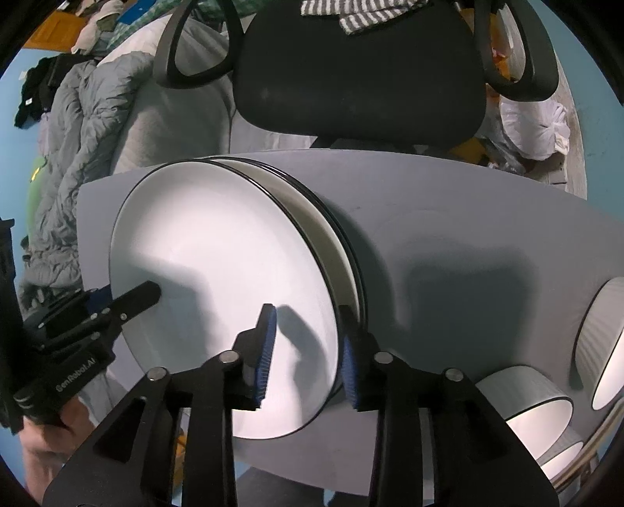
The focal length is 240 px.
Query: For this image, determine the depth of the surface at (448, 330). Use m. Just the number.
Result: 0.130
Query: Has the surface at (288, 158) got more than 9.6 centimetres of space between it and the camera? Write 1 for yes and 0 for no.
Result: 1
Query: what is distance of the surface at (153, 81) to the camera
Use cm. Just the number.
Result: 51.8
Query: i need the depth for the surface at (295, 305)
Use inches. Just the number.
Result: 5.1
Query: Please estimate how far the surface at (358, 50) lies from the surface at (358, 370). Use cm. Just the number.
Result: 45.3
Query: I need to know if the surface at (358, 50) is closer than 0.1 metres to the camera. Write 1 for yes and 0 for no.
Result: 0
